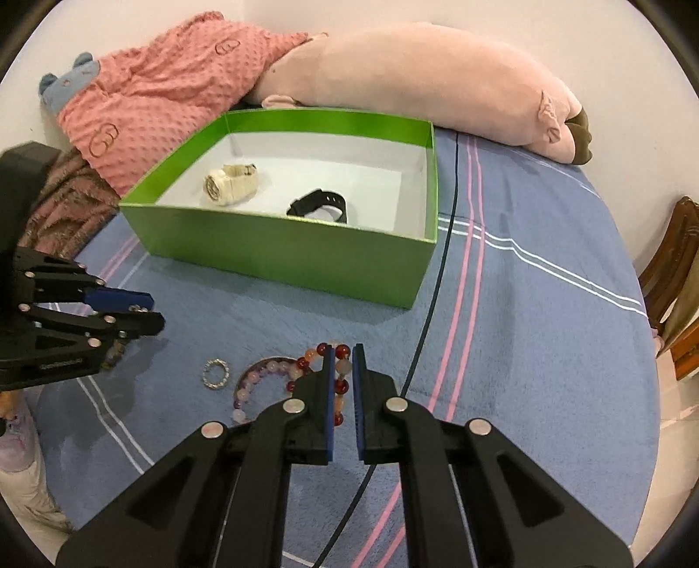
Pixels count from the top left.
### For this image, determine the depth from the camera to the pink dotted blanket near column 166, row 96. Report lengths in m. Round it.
0.32 metres.

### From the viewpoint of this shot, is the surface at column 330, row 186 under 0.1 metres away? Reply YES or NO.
NO.

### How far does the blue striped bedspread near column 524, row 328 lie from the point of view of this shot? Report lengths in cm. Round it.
19 centimetres.

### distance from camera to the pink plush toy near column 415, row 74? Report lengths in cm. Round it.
33 centimetres.

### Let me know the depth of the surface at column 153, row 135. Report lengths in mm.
292 millimetres.

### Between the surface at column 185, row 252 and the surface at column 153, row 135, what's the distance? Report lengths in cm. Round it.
27 centimetres.

